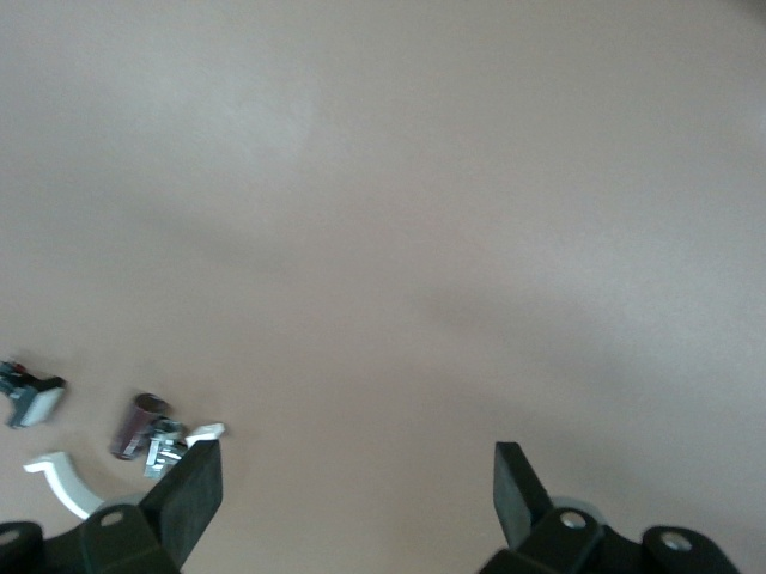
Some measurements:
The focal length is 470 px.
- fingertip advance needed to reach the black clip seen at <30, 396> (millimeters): 271
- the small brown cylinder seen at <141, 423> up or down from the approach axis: down
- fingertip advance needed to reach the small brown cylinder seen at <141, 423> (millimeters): 272
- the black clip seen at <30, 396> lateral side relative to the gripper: left
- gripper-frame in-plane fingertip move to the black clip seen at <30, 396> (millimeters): left 331 and down 62
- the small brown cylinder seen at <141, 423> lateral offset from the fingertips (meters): left 0.226
